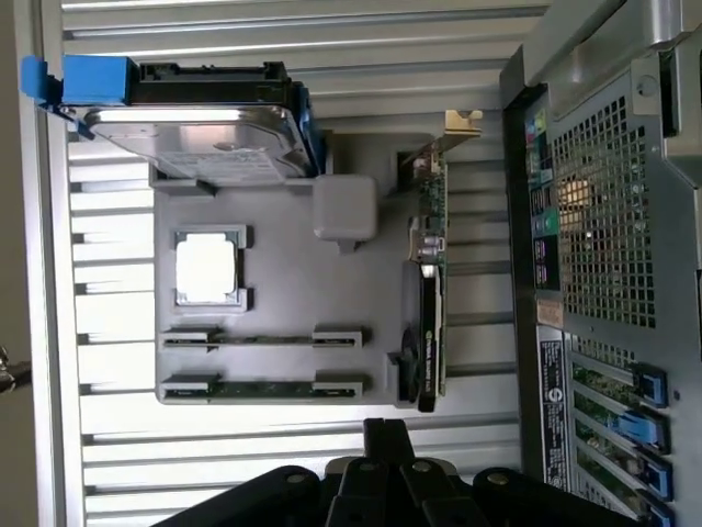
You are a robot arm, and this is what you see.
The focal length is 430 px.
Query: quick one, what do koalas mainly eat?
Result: Koalas mainly eat eucalyptus leaves.
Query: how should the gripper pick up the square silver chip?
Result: Grip it gently by its edges and keep off the contacts on the underside.
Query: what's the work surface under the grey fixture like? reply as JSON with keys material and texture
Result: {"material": "metal", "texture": "slatted"}
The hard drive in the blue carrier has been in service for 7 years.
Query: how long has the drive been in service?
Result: It has been in service for 7 years.
Query: What distance separates the ram seen at 264,385 from the expansion card seen at 430,286? Measure in millimeters.
Result: 152 mm
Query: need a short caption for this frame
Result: A gripper's view of computer parts laid out in a grey fixture next to a PC case.
